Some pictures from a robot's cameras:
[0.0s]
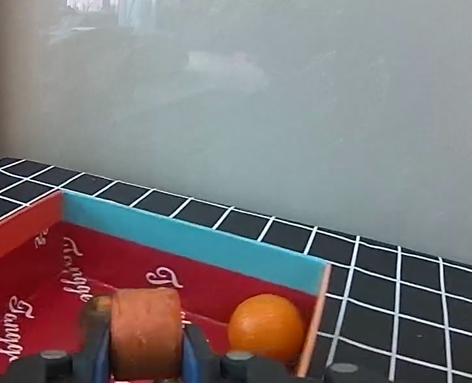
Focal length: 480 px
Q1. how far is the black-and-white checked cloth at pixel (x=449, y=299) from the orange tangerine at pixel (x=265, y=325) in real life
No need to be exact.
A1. 19 centimetres

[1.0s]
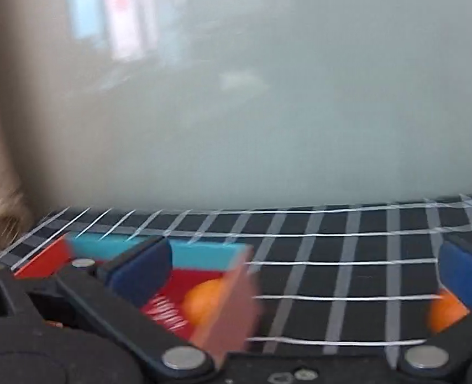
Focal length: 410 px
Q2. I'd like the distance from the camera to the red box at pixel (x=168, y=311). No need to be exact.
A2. 32 centimetres

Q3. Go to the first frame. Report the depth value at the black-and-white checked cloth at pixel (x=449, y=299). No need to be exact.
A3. 35 centimetres

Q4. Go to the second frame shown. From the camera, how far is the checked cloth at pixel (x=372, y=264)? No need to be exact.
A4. 33 centimetres

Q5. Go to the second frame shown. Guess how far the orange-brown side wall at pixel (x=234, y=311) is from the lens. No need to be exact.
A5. 26 centimetres

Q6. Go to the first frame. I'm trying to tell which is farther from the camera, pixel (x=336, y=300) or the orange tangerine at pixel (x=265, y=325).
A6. pixel (x=336, y=300)

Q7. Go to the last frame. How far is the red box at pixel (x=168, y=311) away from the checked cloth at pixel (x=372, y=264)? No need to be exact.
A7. 17 centimetres

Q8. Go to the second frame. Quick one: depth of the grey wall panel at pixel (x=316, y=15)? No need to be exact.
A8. 40 centimetres

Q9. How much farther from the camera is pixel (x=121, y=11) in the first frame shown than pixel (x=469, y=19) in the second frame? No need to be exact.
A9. 12 centimetres

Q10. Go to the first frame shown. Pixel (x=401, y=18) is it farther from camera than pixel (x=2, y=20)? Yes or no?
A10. no

